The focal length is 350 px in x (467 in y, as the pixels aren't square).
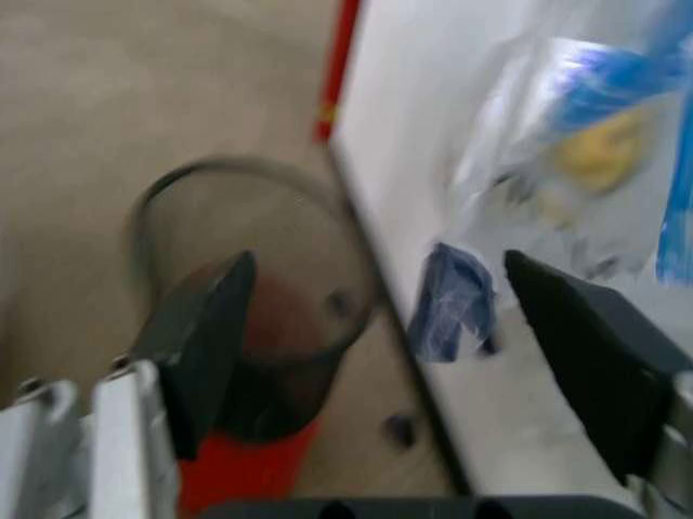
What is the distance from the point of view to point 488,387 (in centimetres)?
50.0

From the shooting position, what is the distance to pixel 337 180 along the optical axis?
103.4 cm

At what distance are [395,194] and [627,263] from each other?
0.494m

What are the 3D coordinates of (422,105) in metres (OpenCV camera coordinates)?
(0.157, -0.232, 0.694)

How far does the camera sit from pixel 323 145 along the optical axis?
3.791 feet

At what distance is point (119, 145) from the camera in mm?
826

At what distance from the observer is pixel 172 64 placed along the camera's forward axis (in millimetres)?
1216

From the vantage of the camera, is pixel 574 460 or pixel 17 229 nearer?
pixel 574 460

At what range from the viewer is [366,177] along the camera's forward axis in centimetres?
92.7

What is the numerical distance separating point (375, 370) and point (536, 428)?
27.5 cm

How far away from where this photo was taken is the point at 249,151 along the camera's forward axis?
38.79 inches

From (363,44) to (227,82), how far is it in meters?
0.537

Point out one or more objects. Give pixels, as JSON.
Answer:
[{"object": "bin", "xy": [253, 293]}, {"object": "bag", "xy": [586, 163]}, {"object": "small blue scrap", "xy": [450, 302]}]

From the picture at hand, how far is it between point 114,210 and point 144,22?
1034 mm

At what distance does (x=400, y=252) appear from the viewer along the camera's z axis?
0.750 metres

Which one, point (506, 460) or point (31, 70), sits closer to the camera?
point (506, 460)

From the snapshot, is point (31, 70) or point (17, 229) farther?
point (31, 70)

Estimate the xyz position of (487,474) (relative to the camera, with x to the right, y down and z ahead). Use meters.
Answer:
(0.204, 0.225, 0.492)
